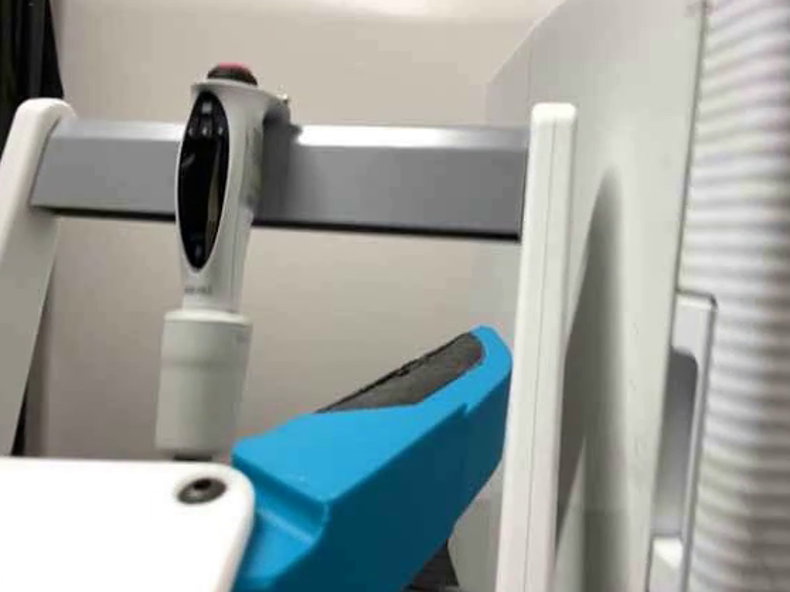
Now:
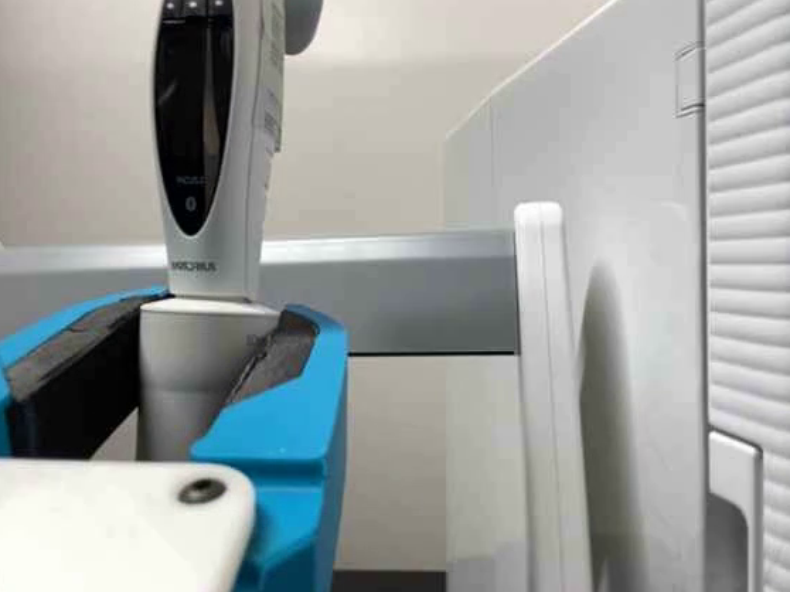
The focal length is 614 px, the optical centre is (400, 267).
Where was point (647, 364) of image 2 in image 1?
[635, 251]
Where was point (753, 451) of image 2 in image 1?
[710, 306]
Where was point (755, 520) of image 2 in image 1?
[704, 364]
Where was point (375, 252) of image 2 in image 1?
[402, 140]
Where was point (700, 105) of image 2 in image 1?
[703, 3]
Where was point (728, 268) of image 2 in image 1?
[708, 147]
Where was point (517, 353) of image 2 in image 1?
[520, 236]
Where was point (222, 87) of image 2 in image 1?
moved
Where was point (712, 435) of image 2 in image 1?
[679, 298]
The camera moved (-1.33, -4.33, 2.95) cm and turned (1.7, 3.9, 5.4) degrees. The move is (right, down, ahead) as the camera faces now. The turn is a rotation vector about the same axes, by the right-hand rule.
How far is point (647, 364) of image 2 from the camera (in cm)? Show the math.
Same point in image 1: (635, 251)
Lens distortion: small
Corrected for the turn = (635, 251) rotated by (-1.7, -3.9, -5.4) degrees = (586, 250)
Parallax in y = 250 - 364 = -114 px
Pixels from centre = 250 - 267 = -17 px
Depth = (focal length * move down - pixels from centre * move ahead) / parallax = (614 * (-4.33) - (-17) * 2.95) / (-114) = (-2658.62 - (-50.15)) / (-114) = -2608.47 / (-114) = 22.9 cm
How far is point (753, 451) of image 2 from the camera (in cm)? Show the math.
Same point in image 1: (710, 306)
Lens distortion: small
Corrected for the turn = (710, 306) rotated by (-1.7, -3.9, -5.4) degrees = (663, 296)
Parallax in y = 296 - 451 = -155 px
Pixels from centre = 296 - 267 = 29 px
Depth = (focal length * move down - pixels from centre * move ahead) / parallax = (614 * (-4.33) - 29 * 2.95) / (-155) = (-2658.62 - 85.55) / (-155) = -2744.17 / (-155) = 17.7 cm
